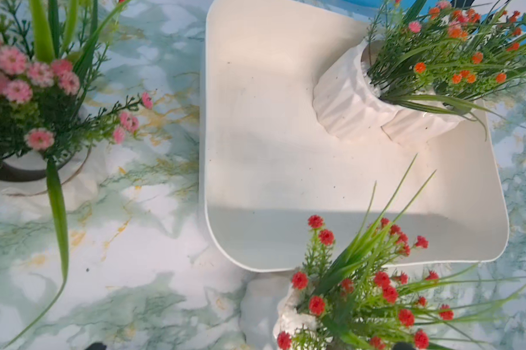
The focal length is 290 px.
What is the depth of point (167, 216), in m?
0.290
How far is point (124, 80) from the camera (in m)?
0.303
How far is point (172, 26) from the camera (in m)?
0.334
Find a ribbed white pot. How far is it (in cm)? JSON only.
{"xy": [349, 106], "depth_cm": 32.4}
